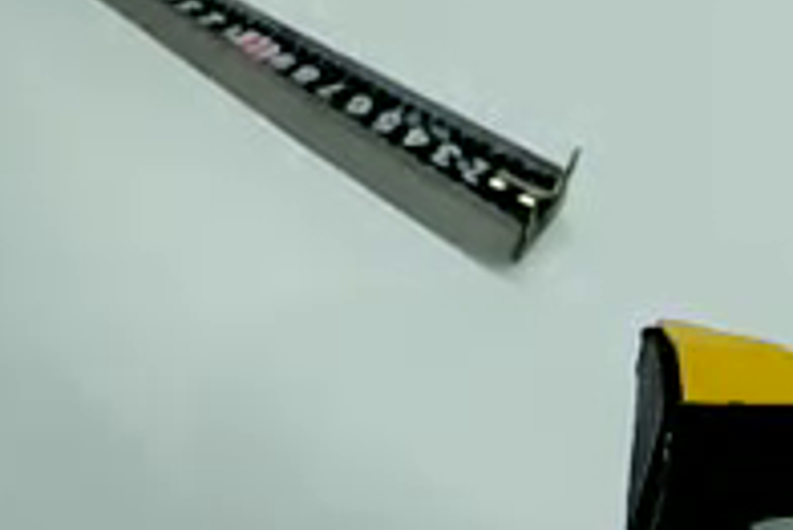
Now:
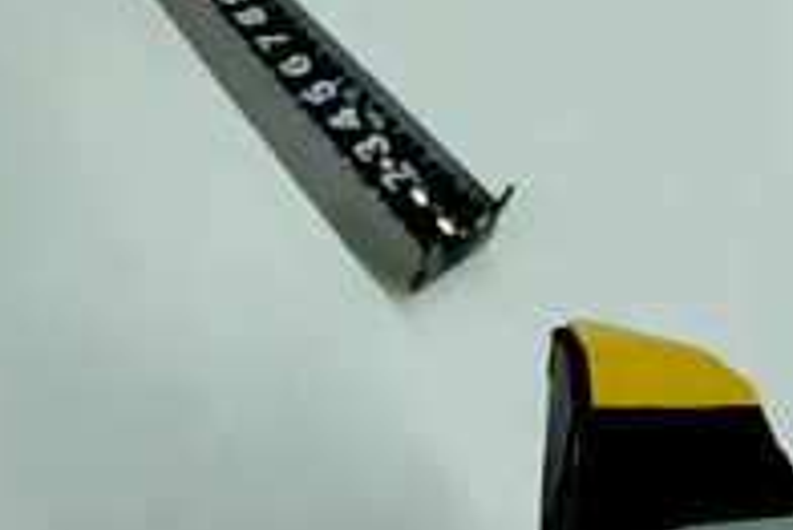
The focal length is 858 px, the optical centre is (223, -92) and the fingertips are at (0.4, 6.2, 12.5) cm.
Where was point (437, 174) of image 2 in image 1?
[507, 162]
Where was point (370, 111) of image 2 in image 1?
[434, 126]
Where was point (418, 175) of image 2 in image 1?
[492, 166]
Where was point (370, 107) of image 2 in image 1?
[433, 123]
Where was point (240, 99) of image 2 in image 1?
[317, 146]
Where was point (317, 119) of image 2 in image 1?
[394, 144]
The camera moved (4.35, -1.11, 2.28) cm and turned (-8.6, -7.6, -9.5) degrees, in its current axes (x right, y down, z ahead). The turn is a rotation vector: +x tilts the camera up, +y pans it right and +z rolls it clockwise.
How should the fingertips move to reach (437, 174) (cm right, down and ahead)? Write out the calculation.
Same point in image 1: (507, 162)
Lens distortion: noticeable, but triangulation still works here
Corrected for the turn = (507, 162) rotated by (8.6, 7.6, 9.5) degrees = (589, 89)
Shift in x = 589 - 437 = 152 px
Pixels from centre = 589 - 223 = 366 px
Depth = (focal length × move right - pixels from centre × move ahead) / shift = (858 × 4.35 - 366 × 2.28) / 152 = (3732.3 - 834.48) / 152 = 2897.82 / 152 = 19.1 cm
Right of the camera ≈ 5.0 cm
Down from the camera ≈ 6.3 cm
From the fingertips = (right, down, depth) - fingertips = (5.0, 6.3, 19.1) - (0.4, 6.2, 12.5) = (4.6, 0.1, 6.6) cm
Would closing now pinch that exact spot? no
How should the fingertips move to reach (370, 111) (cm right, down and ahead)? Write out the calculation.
Same point in image 1: (434, 126)
Lens distortion: small
Corrected for the turn = (434, 126) rotated by (8.6, 7.6, 9.5) degrees = (521, 40)
Shift in x = 521 - 370 = 151 px
Pixels from centre = 521 - 223 = 298 px
Depth = (focal length × move right - pixels from centre × move ahead) / shift = (858 × 4.35 - 298 × 2.28) / 151 = (3732.3 - 679.44) / 151 = 3052.86 / 151 = 20.2 cm
Right of the camera = (x - centre x) × depth / focal length = (370 - 223) × 20.2 / 858 = 3.5 cm
Down from the camera = (y - centre y) × depth / focal length = (111 - (-92)) × 20.2 / 858 = 4.8 cm
From the fingertips = (right, down, depth) - fingertips = (3.5, 4.8, 20.2) - (0.4, 6.2, 12.5) = (3.1, -1.4, 7.7) cm
Would closing now pinch that exact spot? no
